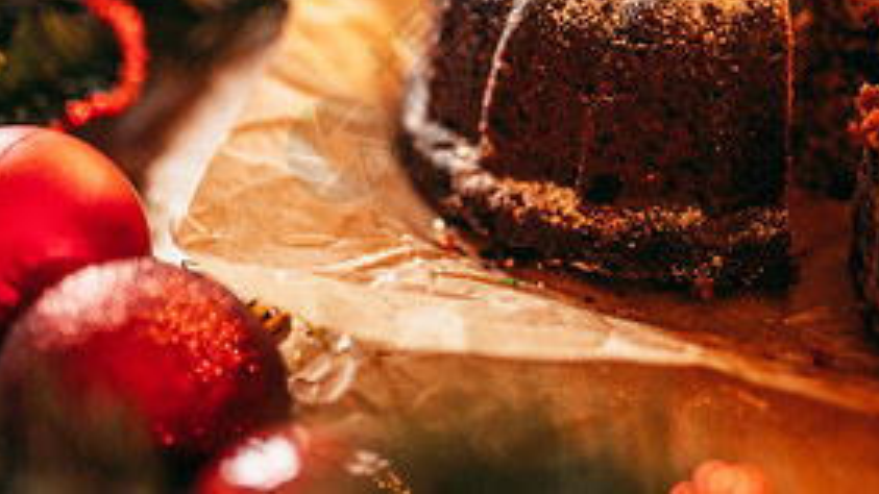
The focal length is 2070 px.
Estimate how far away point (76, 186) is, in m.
0.570
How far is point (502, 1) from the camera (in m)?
0.633
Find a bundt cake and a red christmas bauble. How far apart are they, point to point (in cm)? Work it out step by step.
Bundt cake: at (664, 39), depth ≈ 59.6 cm
Red christmas bauble: at (145, 357), depth ≈ 51.5 cm
Gap in the image plane ≈ 15.8 cm
Depth gap = 59.6 - 51.5 = 8.1 cm
Straight-line distance = √(gap in the image plane² + depth gap²) = √(15.8² + 8.1²) = 17.8 cm
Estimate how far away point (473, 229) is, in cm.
64.6
